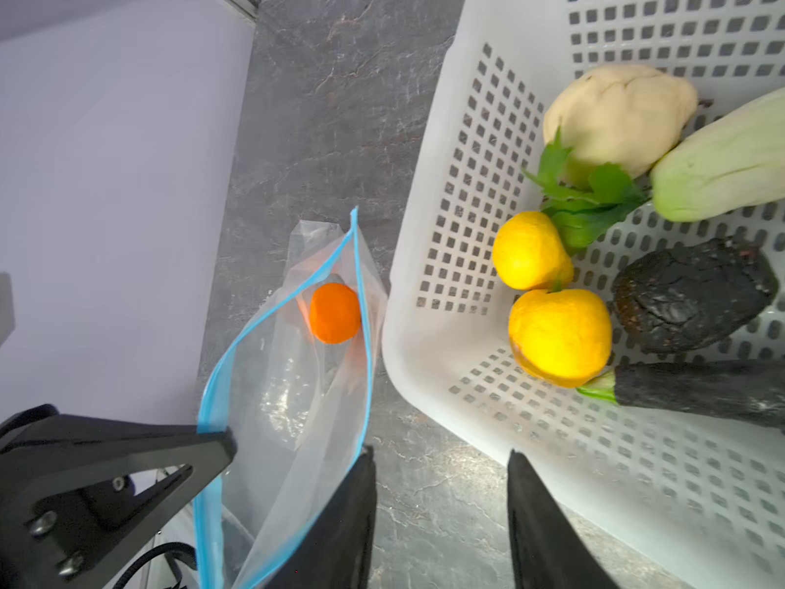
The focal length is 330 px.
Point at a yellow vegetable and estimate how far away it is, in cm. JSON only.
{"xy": [558, 326], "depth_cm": 19.6}
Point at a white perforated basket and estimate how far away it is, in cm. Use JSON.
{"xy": [747, 506], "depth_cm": 15.5}
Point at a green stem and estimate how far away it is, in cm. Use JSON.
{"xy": [600, 387], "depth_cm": 21.0}
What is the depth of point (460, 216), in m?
0.229
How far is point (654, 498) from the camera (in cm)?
15.0
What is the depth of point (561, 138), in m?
0.199
